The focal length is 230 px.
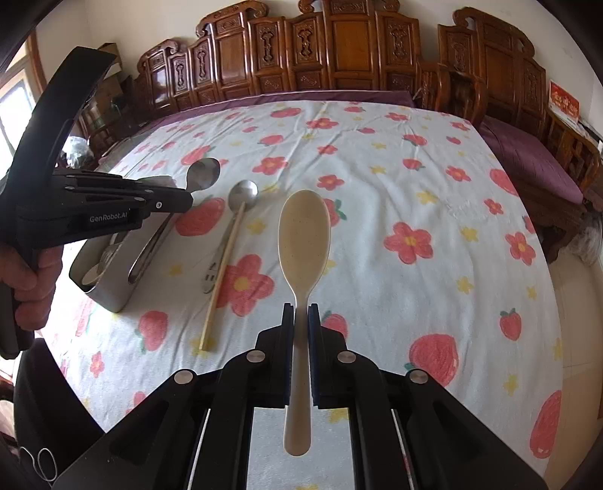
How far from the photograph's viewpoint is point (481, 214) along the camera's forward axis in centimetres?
23.8

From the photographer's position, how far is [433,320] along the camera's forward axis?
0.579ft

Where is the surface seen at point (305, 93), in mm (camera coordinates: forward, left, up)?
(958, -28, 801)

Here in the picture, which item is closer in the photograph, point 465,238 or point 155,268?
point 465,238

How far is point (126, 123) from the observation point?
4.144 ft

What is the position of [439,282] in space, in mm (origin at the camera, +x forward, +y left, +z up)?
(196, -135, -28)

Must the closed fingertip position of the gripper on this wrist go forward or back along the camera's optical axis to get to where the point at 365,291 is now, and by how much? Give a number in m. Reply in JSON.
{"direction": "forward", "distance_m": 0.076}

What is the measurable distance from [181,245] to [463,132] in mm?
609

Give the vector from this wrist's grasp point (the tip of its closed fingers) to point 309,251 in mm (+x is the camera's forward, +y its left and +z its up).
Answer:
(8, -4, 38)

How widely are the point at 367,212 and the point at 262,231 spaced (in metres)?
0.125

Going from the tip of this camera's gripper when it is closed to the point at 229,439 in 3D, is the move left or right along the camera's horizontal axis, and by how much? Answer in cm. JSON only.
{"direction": "left", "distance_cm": 1.9}

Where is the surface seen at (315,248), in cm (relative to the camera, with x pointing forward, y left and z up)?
(13.7, -0.9, 0.3)

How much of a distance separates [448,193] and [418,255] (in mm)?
130

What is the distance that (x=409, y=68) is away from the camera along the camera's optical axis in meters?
0.772

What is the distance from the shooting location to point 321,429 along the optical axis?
5.50 inches

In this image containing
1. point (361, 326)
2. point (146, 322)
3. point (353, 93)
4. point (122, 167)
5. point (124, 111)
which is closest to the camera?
point (361, 326)

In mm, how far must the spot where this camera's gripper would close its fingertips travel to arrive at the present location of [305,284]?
20

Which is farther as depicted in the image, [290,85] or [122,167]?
[290,85]

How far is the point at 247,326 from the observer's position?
0.200m

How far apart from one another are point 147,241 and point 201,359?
0.571 feet

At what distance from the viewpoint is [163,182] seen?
306 millimetres

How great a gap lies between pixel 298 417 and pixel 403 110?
0.638 metres

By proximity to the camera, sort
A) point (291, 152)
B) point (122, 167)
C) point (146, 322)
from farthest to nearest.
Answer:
point (122, 167), point (291, 152), point (146, 322)

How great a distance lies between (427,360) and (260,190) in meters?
0.287

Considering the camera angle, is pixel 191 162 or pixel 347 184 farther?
pixel 191 162

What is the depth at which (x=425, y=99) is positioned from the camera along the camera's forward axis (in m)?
0.662

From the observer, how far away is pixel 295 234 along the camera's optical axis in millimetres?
138
